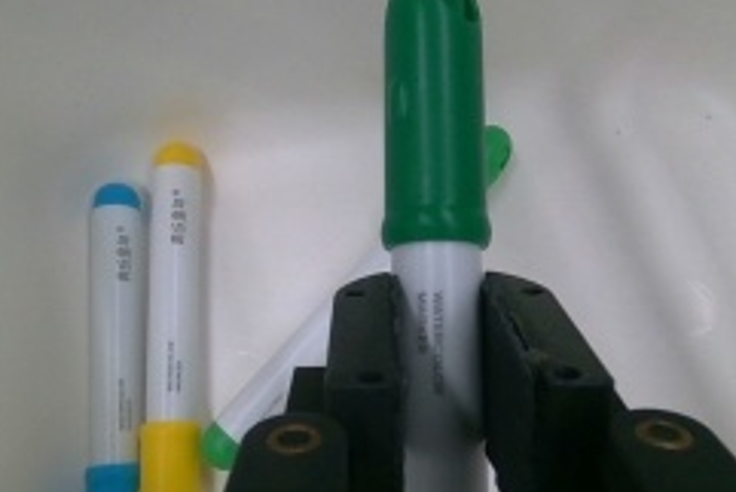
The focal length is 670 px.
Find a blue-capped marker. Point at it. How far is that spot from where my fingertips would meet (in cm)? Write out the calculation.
Where the fingertips would meet: pixel (432, 332), depth: about 11.2 cm
Blue-capped marker: pixel (117, 270), depth: about 20.0 cm
Forward = object depth - fingertip depth = 20.0 - 11.2 = 8.8 cm
Right of the fingertips: about -8.8 cm
Down from the fingertips: about -1.2 cm
Distance = sqrt(forward^2 + right^2 + down^2) = sqrt(8.8^2 + (-8.8)^2 + (-1.2)^2) = 12.5 cm
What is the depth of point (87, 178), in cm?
20.7
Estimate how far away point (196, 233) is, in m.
0.204
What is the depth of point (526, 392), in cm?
7.8
